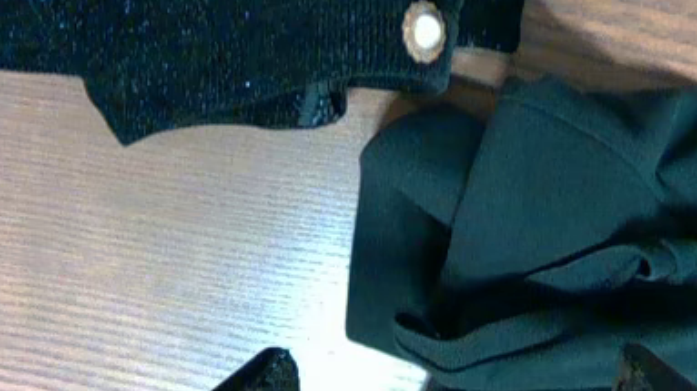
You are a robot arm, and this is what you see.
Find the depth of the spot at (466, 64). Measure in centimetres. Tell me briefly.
Measured from the camera, the spot at (466, 64) is 28.9 centimetres away.

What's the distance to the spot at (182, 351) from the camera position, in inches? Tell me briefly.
Seen from the camera, the spot at (182, 351) lies at a depth of 13.2 inches.

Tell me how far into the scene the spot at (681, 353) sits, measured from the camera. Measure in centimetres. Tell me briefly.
The spot at (681, 353) sits 25.6 centimetres from the camera.

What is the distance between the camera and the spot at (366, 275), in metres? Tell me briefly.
The spot at (366, 275) is at a depth of 0.302 metres.

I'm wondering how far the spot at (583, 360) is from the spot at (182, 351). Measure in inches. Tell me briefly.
A string stretched from the spot at (182, 351) to the spot at (583, 360) would measure 8.2 inches.

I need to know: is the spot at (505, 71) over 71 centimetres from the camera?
no

